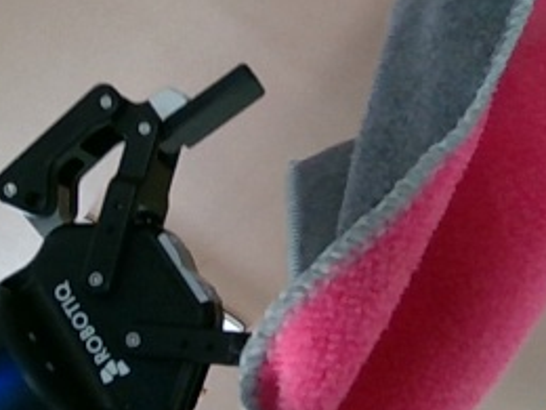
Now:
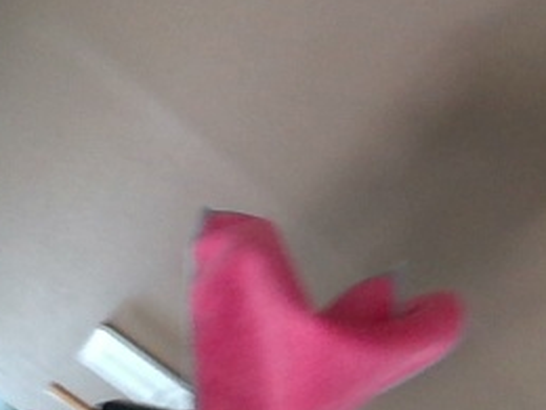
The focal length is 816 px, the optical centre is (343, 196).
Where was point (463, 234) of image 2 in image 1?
hidden
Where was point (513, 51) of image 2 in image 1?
out of view
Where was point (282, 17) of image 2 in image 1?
out of view
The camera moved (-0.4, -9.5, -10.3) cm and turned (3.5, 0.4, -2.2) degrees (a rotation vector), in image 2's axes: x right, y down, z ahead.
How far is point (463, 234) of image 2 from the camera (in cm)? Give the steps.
In image 1: hidden, so can't triangulate
Depth by eye ≈ 74.2 cm
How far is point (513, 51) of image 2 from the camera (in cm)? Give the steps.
In image 1: out of view, so can't triangulate
Depth by eye ≈ 61.5 cm
